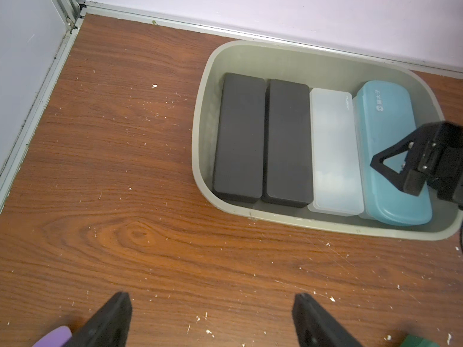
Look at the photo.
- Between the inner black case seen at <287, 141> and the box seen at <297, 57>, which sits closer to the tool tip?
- Go with the inner black case.
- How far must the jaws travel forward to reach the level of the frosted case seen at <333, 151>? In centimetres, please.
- I'd say 22.3 centimetres.
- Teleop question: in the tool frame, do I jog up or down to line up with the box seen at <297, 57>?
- The gripper should go up.
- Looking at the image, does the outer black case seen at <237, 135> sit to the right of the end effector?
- Yes
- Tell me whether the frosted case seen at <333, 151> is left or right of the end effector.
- Confirmed: right.
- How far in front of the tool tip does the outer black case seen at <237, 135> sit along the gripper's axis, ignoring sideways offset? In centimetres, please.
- The outer black case seen at <237, 135>: 23.0 centimetres.
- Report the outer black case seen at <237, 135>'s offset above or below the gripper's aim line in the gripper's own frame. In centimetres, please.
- I'd say 0.7 centimetres up.
